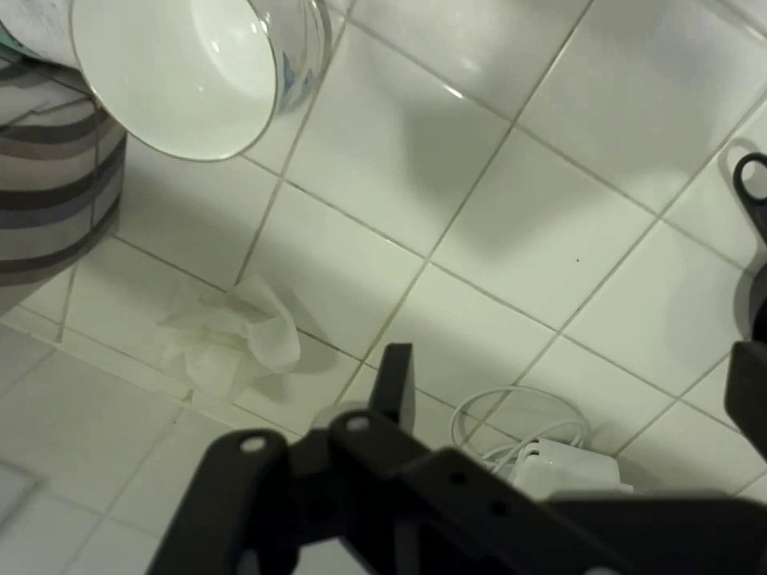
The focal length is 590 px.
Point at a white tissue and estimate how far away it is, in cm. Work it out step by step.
Location: (232, 344)
Edges: (162, 350), (296, 330)
Span in pixels = sqrt((296 - 162)^2 + (350 - 330)^2) = 135 px
Actual span: about 10.1 cm
Depth = focal length * actual span / span in pixels = 590 * 10.1 / 135 = 44.1 cm
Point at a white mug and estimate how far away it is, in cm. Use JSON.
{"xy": [200, 66], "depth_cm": 28.1}
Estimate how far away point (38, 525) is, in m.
0.389
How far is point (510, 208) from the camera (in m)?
0.384
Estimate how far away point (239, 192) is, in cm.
39.8
